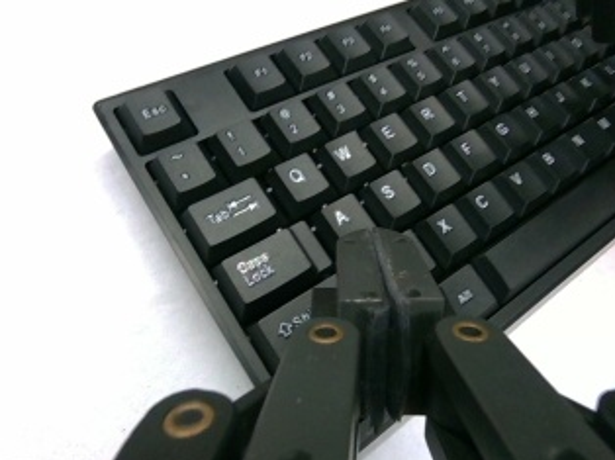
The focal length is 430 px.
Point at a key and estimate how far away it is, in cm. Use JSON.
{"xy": [232, 220], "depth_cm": 12.2}
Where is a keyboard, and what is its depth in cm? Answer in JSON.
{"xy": [441, 122], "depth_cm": 15.3}
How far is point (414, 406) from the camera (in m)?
0.077
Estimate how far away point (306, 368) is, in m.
0.062
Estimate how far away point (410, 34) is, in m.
0.173
